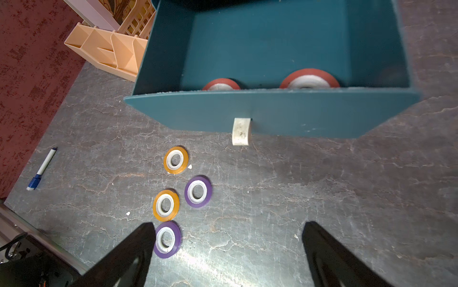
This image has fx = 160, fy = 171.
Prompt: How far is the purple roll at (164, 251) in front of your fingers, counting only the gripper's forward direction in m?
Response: Measured along the approach axis, the fingertips are short of the purple roll at (164, 251) by 0.111 m.

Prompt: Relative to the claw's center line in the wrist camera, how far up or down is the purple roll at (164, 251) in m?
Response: The up/down offset of the purple roll at (164, 251) from the tool axis, in the gripper frame, is 0.206 m down.

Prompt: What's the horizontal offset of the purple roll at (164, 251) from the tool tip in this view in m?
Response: Relative to the jaws, the side-to-side position of the purple roll at (164, 251) is 0.111 m to the left.

